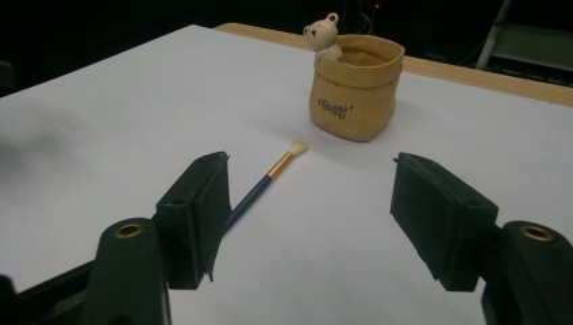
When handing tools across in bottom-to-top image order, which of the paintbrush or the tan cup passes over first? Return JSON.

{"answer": "the paintbrush"}

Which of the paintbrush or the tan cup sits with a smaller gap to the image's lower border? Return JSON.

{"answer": "the paintbrush"}

